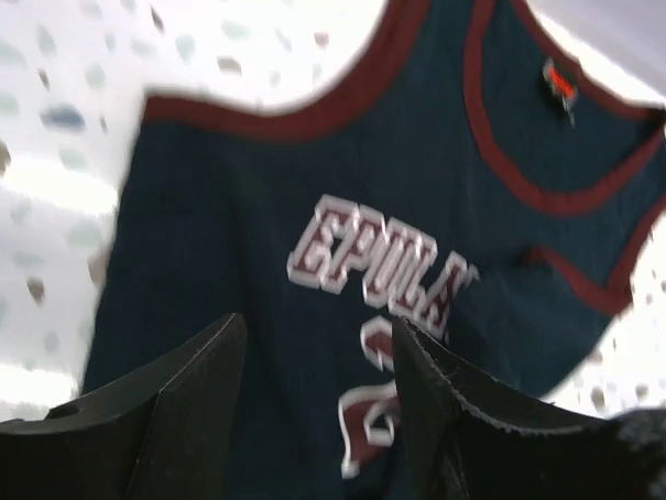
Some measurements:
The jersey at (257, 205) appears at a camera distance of 26.8 centimeters.
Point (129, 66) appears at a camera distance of 24.1 centimeters.
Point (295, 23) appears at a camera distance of 27.5 centimeters.
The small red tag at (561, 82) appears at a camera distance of 35.6 centimeters.
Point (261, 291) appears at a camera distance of 27.0 centimeters.
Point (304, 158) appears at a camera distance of 27.9 centimeters.
